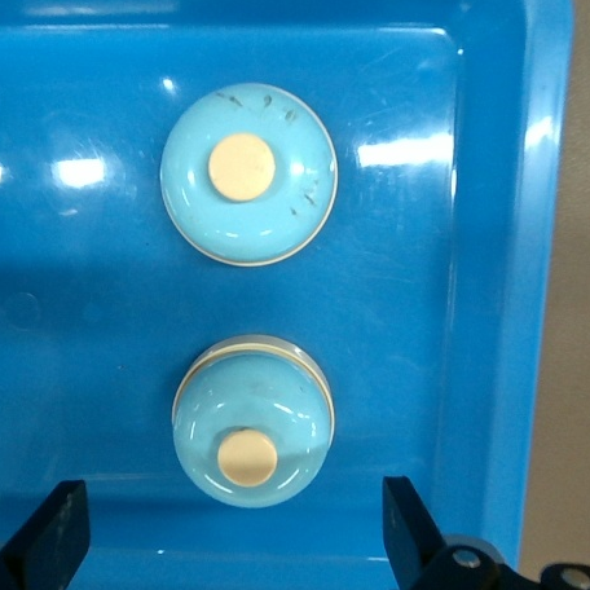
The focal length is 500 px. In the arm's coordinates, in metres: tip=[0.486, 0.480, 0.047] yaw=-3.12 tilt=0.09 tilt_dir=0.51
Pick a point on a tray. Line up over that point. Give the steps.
Tray: pixel (13, 115)
Going straight down, the gripper lands at: (236, 482)
Error right in the image ≈ -0.088 m
Error up in the image ≈ 0.129 m
Image right, in the arm's axes = (cos(yaw), sin(yaw)) = (cos(-3.12), sin(-3.12)) = (-1.000, -0.022)
Image up, in the arm's axes = (-sin(yaw), cos(yaw)) = (0.022, -1.000)
Move = error right · image right + error up · image up = -0.088 · (-1.000, -0.022) + 0.129 · (0.022, -1.000) = (0.091, -0.127) m
Goal = tip + move = (0.486, 0.480) + (0.091, -0.127) = (0.577, 0.353) m
Distance to move = √(0.091² + (-0.127)²) = 0.156 m
Already lined up (within 0.02 m)? 0.156 ≥ 0.02, so no
